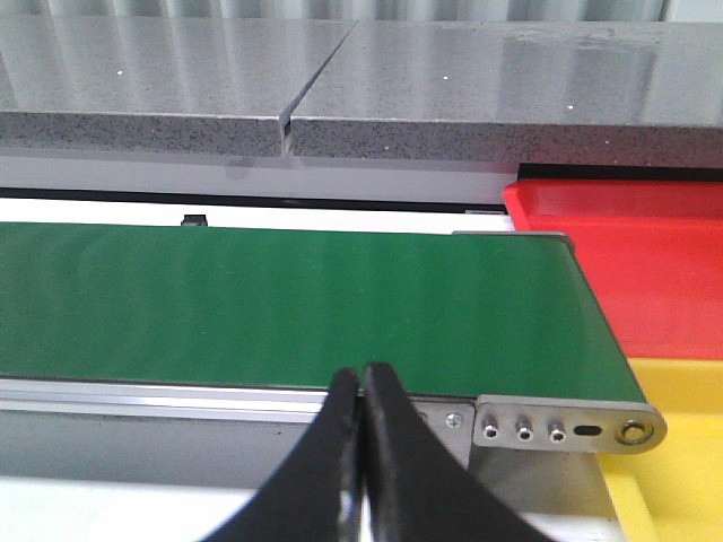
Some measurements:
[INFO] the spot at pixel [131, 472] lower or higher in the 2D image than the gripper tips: Lower.
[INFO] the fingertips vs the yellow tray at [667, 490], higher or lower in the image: Higher.
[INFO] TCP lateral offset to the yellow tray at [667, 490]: Right: 152 mm.
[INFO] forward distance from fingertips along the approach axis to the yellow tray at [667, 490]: 127 mm.
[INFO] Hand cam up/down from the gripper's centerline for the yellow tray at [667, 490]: Down.
